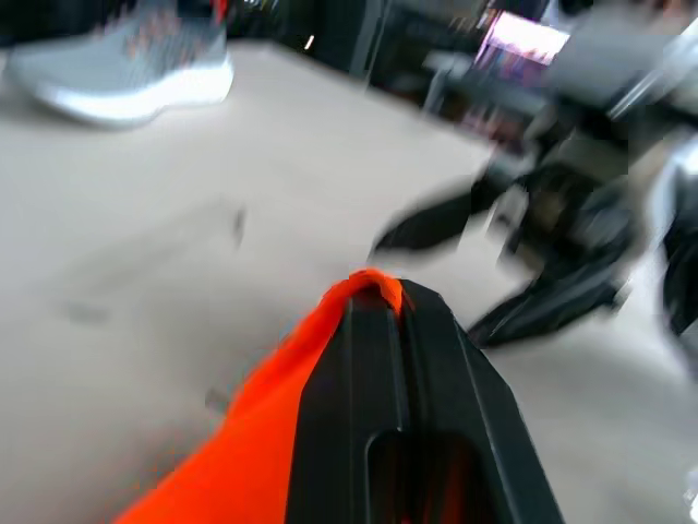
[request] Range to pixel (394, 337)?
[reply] about 7.0 centimeters
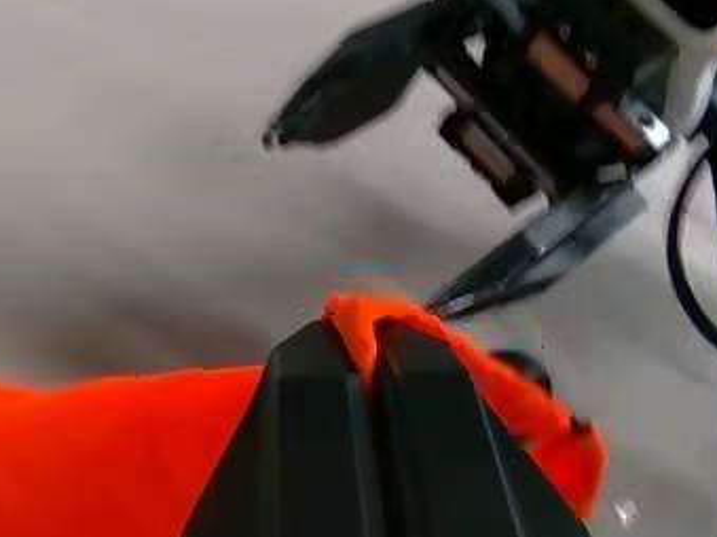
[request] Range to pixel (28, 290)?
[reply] about 23.3 centimeters
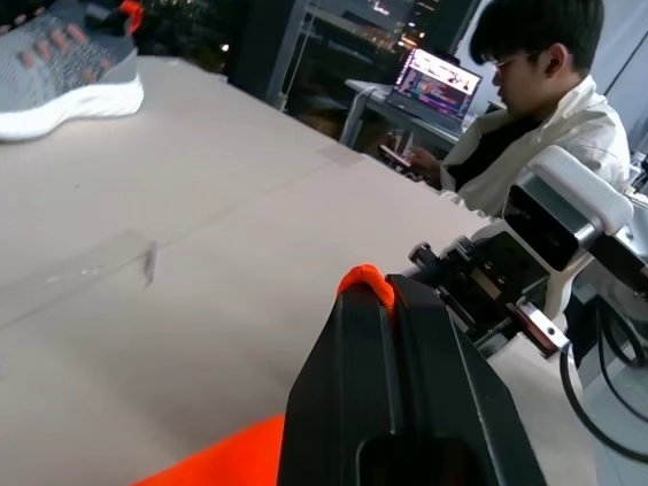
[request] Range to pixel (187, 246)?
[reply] about 37.4 centimeters
